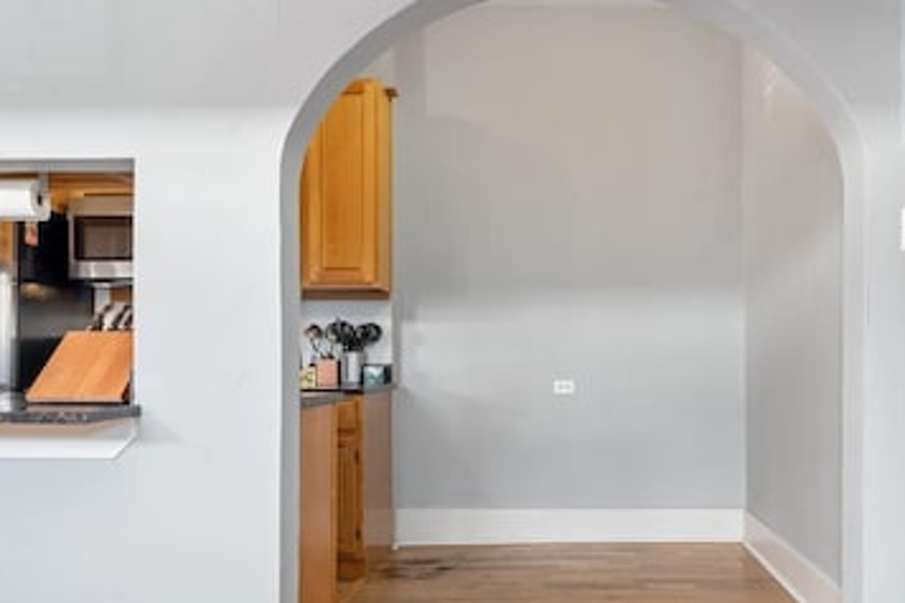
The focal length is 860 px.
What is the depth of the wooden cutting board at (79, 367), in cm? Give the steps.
Opposite edges: (27, 389), (129, 389)
True size: about 31.6 cm
Size in the image = 129 - 27 = 102 px
Distance from the camera = focal length * true size / size in the image = 860 * 31.6 / 102 = 266.4 cm
